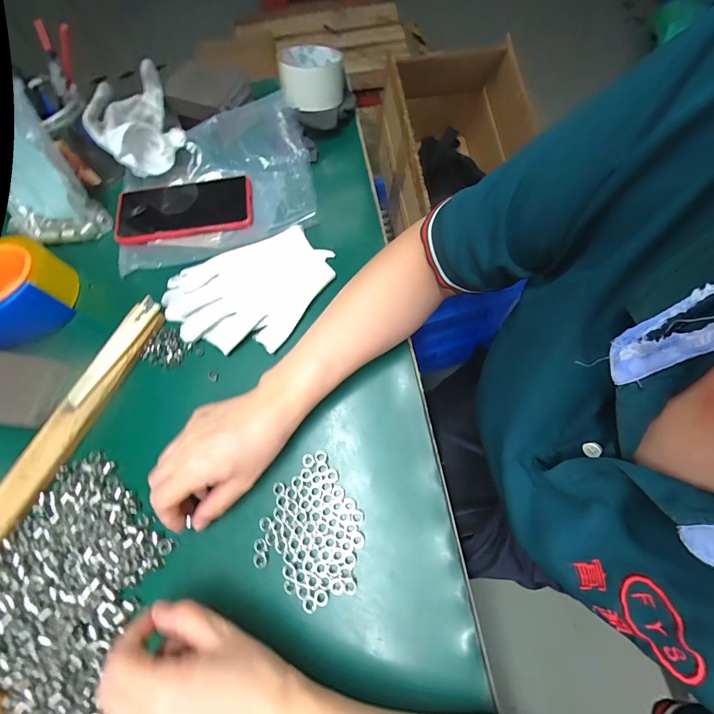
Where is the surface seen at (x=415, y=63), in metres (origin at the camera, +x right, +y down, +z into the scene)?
(0.091, -0.456, 0.530)

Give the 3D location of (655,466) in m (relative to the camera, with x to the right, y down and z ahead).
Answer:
(0.161, 0.059, 0.184)

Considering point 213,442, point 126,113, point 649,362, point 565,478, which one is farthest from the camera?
point 126,113

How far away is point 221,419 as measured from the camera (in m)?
0.280

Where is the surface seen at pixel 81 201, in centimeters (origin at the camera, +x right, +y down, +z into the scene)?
(-33.7, -19.0, 41.7)

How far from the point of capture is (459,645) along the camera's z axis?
0.850ft

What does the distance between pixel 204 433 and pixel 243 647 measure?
14.6 cm

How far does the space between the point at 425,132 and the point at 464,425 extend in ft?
2.377

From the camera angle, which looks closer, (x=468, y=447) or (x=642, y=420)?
(x=642, y=420)

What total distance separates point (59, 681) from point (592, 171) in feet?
1.641

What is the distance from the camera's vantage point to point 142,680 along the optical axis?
19.8cm

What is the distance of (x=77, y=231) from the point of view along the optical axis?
417 millimetres

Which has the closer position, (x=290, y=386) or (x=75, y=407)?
(x=290, y=386)

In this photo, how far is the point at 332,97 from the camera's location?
430 millimetres

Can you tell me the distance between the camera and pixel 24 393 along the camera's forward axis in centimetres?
33.7

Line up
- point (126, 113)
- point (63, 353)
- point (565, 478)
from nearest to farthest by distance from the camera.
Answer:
point (565, 478) → point (63, 353) → point (126, 113)

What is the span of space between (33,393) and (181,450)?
202 millimetres

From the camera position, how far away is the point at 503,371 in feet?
0.897

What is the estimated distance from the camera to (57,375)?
13.99 inches

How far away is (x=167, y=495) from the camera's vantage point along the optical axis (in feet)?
0.849

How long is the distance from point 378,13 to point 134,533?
2383mm

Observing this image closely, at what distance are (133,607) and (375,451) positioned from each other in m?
0.237
